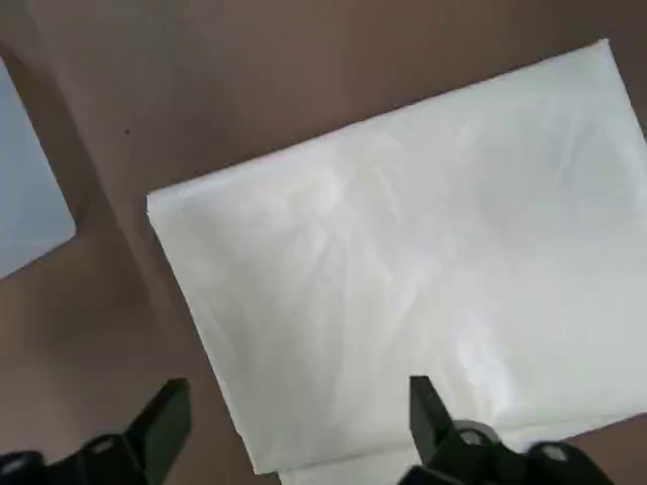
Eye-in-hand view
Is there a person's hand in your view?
No, there's no person's hand in view.

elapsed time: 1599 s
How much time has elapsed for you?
1599 seconds

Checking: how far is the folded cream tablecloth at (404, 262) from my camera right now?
The range from the camera to the folded cream tablecloth at (404, 262) is 299 millimetres.

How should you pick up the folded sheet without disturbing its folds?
Grip all the layers together near a folded edge and lift slowly so it doesn't unfold.

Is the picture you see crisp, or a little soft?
It's a little soft, with fine detail slightly blurred.

